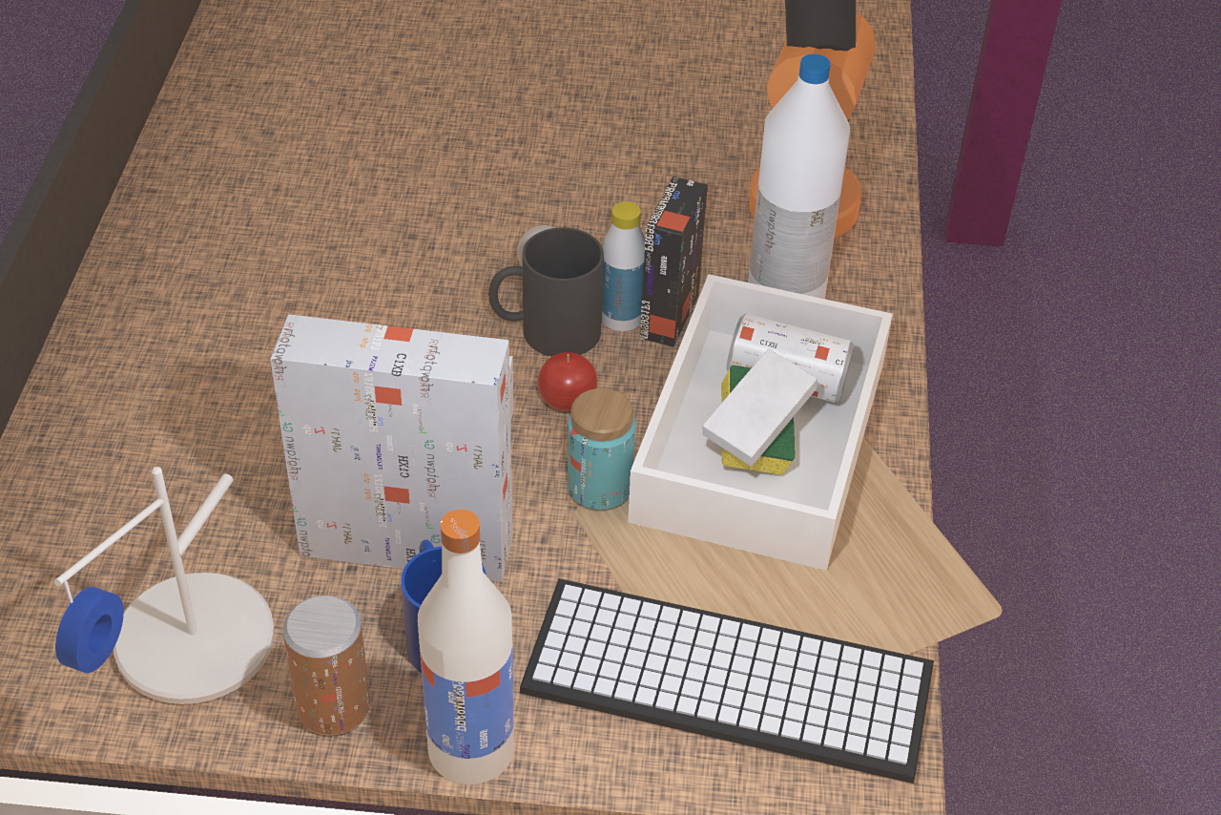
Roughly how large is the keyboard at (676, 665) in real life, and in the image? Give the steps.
Actual size: about 35.6 cm
Endpoints: (539, 634), (923, 722)
Size in the image = sqrt((923 - 539)^2 + (722 - 634)^2) = 394 px
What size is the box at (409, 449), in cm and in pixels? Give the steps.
Actual size: about 20.7 cm
Endpoints: (281, 434), (510, 461)
Size in the image = sqrt((510 - 281)^2 + (461 - 434)^2) = 231 px
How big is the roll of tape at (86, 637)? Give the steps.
Actual size: about 6.5 cm
Endpoints: (75, 669), (103, 590)
Size in the image = sqrt((103 - 75)^2 + (669 - 590)^2) = 84 px
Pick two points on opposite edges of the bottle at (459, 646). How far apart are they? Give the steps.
Actual size: about 7.4 cm
Endpoints: (420, 648), (512, 645)
Size in the image = sqrt((512 - 420)^2 + (648 - 645)^2) = 92 px
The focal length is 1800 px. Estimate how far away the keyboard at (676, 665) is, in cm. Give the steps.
Distance = focal length * actual size / size in the image = 1800 * 35.6 / 394 = 162.6 cm
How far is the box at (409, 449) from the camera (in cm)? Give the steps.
Distance = focal length * actual size / size in the image = 1800 * 20.7 / 231 = 161.3 cm
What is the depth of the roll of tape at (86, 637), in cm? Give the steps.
Distance = focal length * actual size / size in the image = 1800 * 6.5 / 84 = 139.3 cm
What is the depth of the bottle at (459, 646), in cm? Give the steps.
Distance = focal length * actual size / size in the image = 1800 * 7.4 / 92 = 144.8 cm
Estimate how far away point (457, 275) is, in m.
2.02
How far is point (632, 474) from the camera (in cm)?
172.3
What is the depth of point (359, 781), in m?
1.56
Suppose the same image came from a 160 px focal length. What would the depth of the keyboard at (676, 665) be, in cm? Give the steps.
Distance = focal length * actual size / size in the image = 160 * 35.6 / 394 = 14.5 cm
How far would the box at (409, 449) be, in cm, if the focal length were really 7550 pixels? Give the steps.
Distance = focal length * actual size / size in the image = 7550 * 20.7 / 231 = 676.6 cm
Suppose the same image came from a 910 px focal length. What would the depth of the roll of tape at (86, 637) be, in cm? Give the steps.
Distance = focal length * actual size / size in the image = 910 * 6.5 / 84 = 70.4 cm
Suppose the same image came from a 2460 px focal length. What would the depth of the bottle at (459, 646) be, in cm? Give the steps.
Distance = focal length * actual size / size in the image = 2460 * 7.4 / 92 = 197.9 cm
